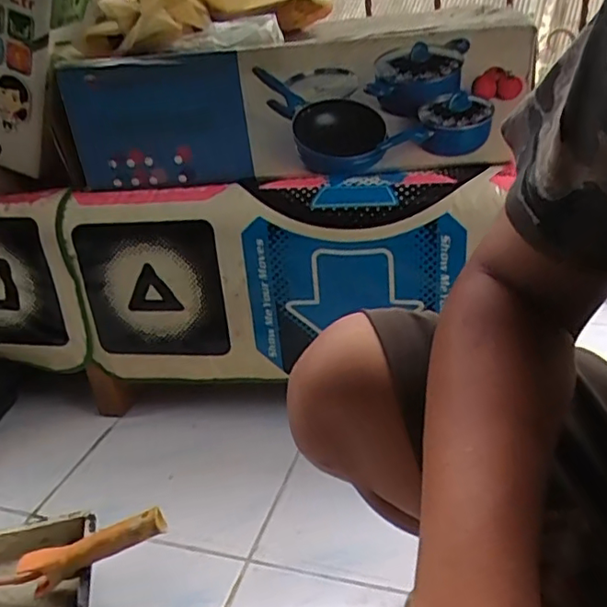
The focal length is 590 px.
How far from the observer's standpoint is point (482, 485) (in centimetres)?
24.1

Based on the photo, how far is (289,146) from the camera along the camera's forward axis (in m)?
0.766

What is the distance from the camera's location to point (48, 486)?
2.594 feet

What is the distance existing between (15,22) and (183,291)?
0.420m

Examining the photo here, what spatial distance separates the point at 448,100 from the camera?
0.741 metres

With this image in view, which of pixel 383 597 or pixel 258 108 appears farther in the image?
pixel 258 108

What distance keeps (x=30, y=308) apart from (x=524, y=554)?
2.560 ft

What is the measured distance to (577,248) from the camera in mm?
288

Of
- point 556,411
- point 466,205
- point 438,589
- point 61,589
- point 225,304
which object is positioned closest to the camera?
point 438,589

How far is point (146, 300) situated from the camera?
80.0cm

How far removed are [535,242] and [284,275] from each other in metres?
0.484

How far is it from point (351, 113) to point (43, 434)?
0.671 meters

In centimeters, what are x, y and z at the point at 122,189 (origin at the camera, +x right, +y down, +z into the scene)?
(-23.9, -15.0, 78.6)

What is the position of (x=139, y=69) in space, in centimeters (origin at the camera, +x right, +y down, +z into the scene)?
(-20.9, -29.8, 75.8)

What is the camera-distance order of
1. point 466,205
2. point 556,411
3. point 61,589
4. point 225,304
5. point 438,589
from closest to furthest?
point 438,589 → point 556,411 → point 61,589 → point 466,205 → point 225,304

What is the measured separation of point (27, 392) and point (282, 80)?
1.999 feet

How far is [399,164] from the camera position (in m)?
0.773

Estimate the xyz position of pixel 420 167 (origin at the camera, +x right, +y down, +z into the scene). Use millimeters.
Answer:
(155, -179, 773)

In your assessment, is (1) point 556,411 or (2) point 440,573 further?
(1) point 556,411

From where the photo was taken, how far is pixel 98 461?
821 millimetres

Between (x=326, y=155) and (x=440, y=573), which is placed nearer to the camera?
(x=440, y=573)

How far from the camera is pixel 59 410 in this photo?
92.5 cm

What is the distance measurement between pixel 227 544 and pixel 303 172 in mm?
469
